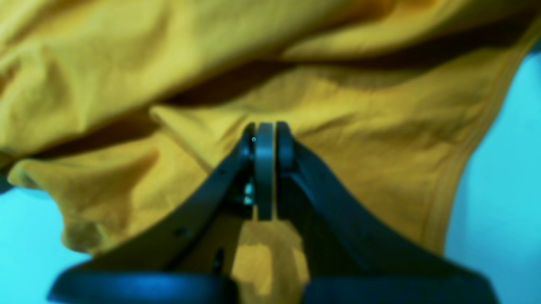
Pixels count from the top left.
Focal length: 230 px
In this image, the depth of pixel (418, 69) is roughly 14 cm.
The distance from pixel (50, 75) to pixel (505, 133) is 28 cm.
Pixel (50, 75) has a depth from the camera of 14 cm.
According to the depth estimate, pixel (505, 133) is 14 cm from the camera.
